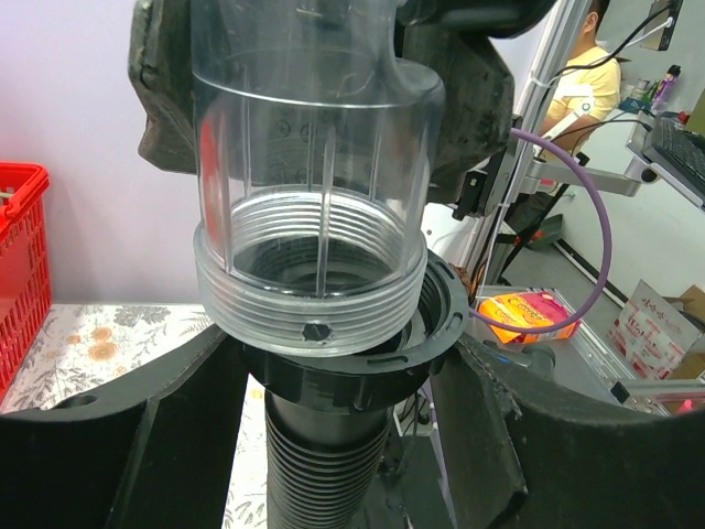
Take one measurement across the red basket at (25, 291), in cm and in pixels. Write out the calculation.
Real size ≈ 27.8 cm
Opposite edges: (25, 164), (25, 356)
Size in the image = 356 - 164 = 192 px
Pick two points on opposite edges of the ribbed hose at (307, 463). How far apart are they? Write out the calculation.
Real size ≈ 3.5 cm
Opposite edges: (268, 463), (378, 463)
Size in the image = 378 - 268 = 110 px
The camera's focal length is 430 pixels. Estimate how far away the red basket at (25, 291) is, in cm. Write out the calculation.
Distance = focal length · real size / size in the image = 430 · 27.8 / 192 = 62.3 cm
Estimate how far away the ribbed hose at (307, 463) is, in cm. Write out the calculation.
Distance = focal length · real size / size in the image = 430 · 3.5 / 110 = 13.7 cm
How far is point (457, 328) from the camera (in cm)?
11.5
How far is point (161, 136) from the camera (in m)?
0.097
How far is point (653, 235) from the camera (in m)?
2.229
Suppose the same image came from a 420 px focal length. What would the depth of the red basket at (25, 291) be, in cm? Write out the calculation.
Distance = focal length · real size / size in the image = 420 · 27.8 / 192 = 60.8 cm
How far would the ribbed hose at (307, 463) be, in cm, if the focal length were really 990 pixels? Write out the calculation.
Distance = focal length · real size / size in the image = 990 · 3.5 / 110 = 31.5 cm
